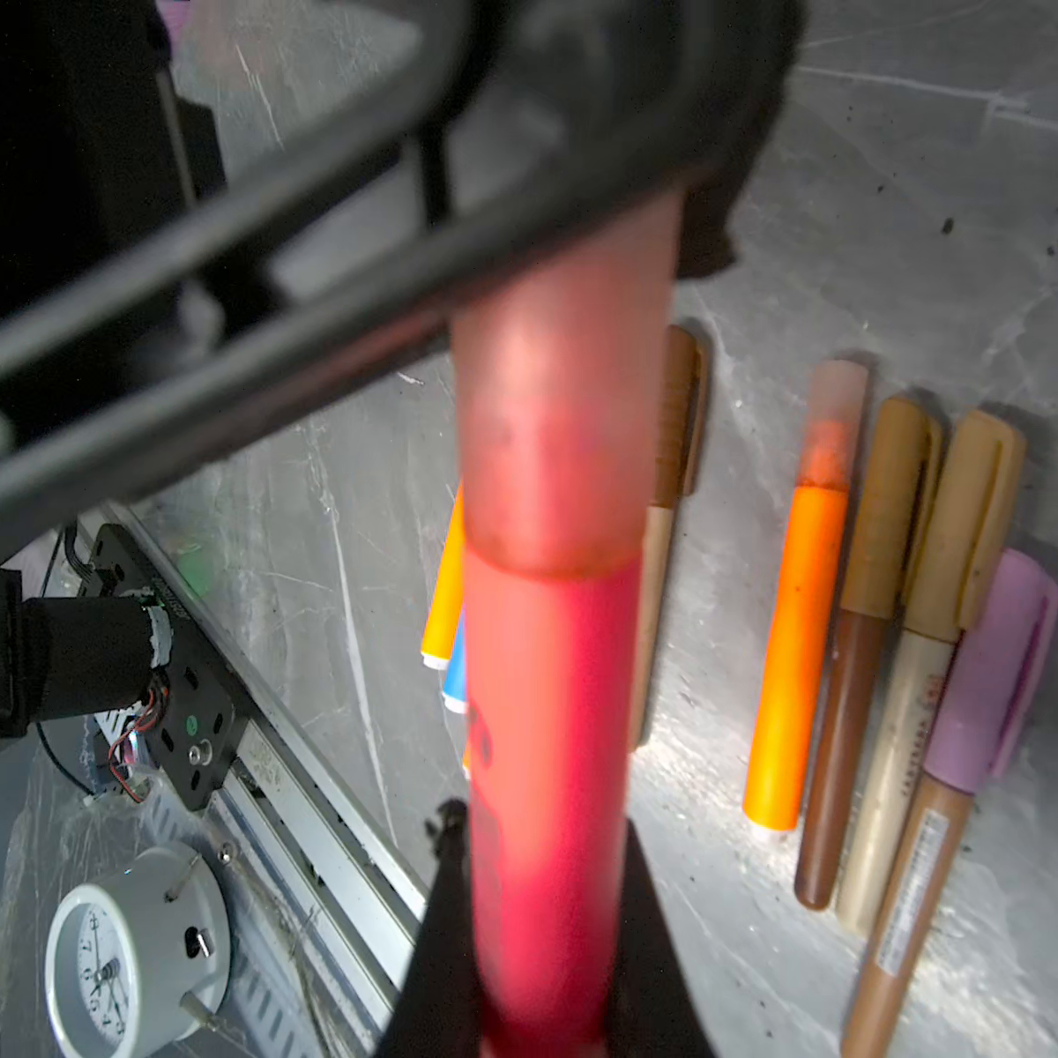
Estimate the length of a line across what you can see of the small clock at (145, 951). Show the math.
Real span ≈ 9.4 cm
Opposite edges: (44, 970), (231, 936)
Span in pixels = √((231 - 44)² + (970 - 936)²) = 190 px
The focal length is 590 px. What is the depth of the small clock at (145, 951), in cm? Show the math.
Distance = focal length · real span / span in pixels = 590 · 9.4 / 190 = 29.2 cm
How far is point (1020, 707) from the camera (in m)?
0.148
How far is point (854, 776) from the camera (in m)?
0.166
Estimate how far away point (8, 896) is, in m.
0.442
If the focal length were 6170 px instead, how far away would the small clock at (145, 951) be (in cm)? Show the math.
Distance = focal length · real span / span in pixels = 6170 · 9.4 / 190 = 305.3 cm
